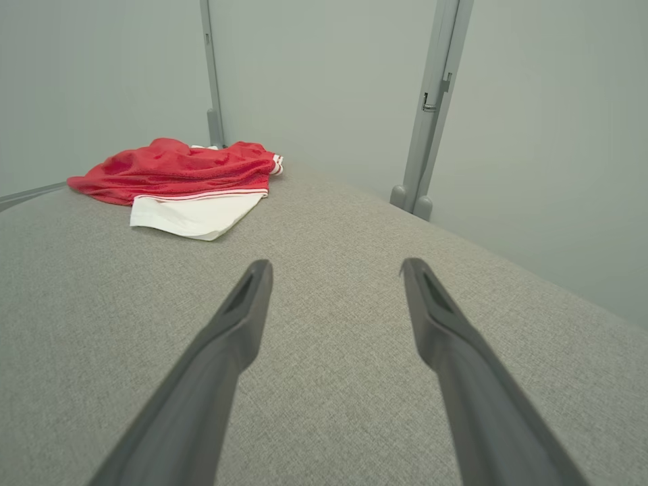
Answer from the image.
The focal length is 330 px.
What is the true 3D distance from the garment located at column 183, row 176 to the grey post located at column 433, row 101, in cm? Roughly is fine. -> about 48 centimeters
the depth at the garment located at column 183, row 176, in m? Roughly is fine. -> about 0.42 meters
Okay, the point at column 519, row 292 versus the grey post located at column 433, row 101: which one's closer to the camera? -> the point at column 519, row 292
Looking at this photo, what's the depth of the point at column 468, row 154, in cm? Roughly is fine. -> about 62 centimeters
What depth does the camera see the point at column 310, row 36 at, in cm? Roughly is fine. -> about 78 centimeters
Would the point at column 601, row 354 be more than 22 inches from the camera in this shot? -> nope
